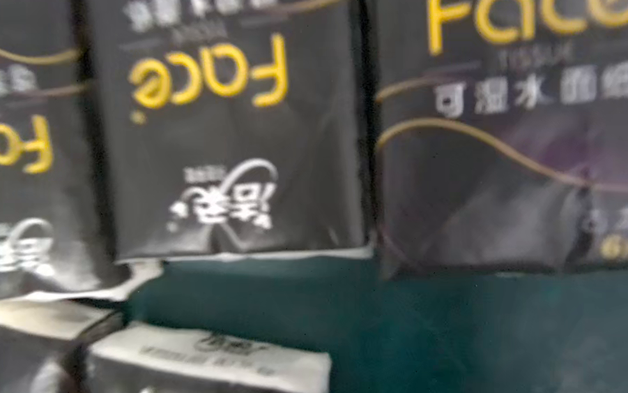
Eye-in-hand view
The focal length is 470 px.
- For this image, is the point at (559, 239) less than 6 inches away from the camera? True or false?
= True
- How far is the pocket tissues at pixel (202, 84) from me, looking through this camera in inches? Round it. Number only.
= 3
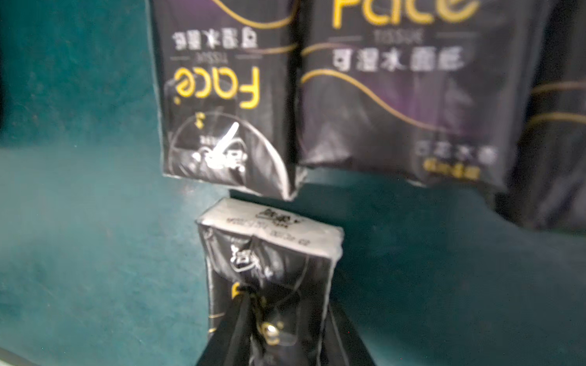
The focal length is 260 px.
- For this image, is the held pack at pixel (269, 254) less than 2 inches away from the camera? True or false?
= False
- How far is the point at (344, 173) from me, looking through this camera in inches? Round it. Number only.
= 4
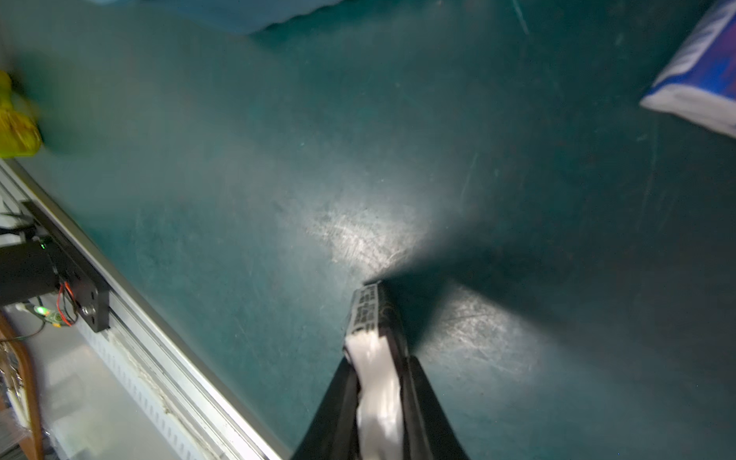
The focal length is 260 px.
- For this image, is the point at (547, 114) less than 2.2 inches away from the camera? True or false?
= False
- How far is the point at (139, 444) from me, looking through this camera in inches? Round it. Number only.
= 13
